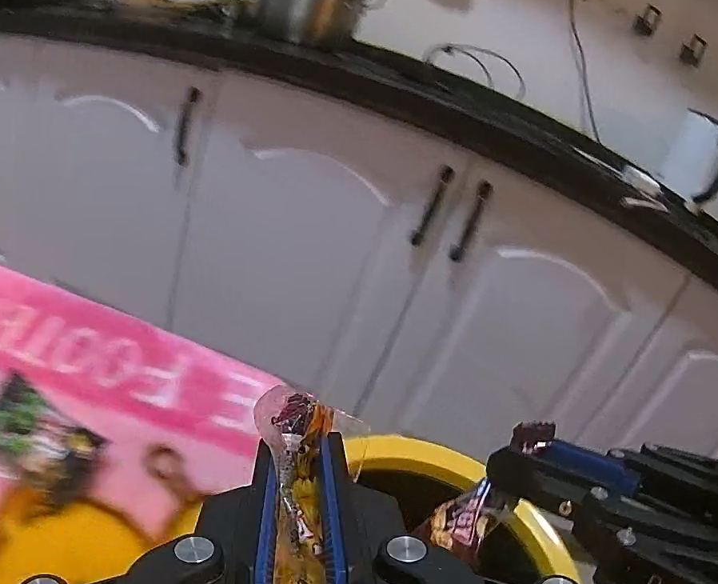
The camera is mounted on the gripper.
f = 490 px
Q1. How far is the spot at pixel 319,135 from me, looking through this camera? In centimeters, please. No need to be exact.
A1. 69 cm

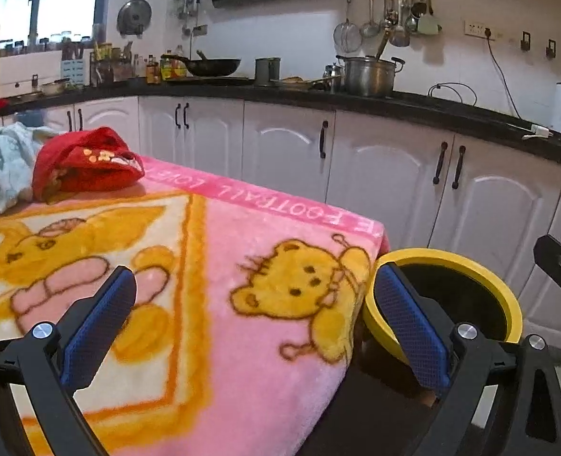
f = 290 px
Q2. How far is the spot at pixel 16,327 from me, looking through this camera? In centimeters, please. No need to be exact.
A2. 18 cm

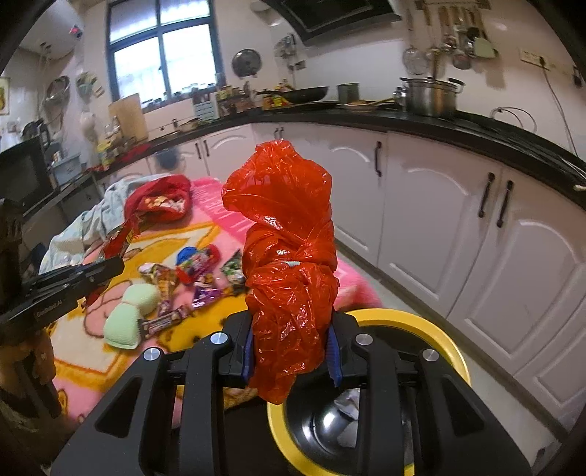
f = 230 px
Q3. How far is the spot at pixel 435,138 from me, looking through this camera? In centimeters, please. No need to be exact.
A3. 47 cm

